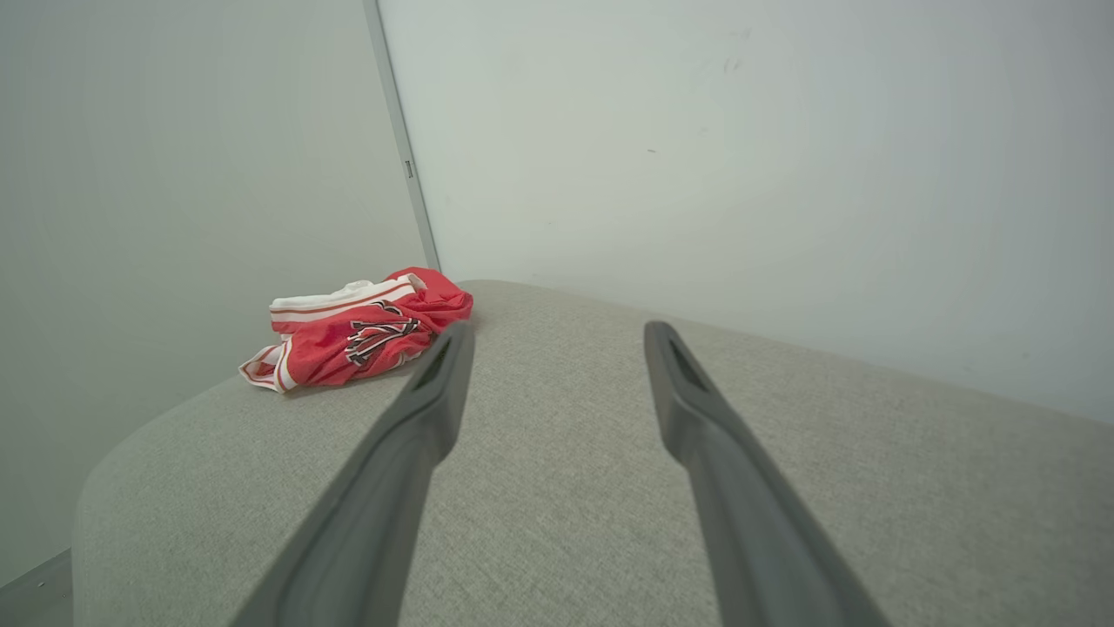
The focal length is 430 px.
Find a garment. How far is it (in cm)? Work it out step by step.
Location: (353, 332)
Endpoints: (257, 353), (472, 303)
Size in pixels = √((472 - 257)² + (353 - 303)²) = 221 px
Real size ≈ 22.5 cm
Distance from the camera = focal length · real size / size in pixels = 430 · 22.5 / 221 = 43.8 cm
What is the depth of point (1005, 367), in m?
0.411
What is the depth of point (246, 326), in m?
0.787
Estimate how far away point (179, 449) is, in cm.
36.5
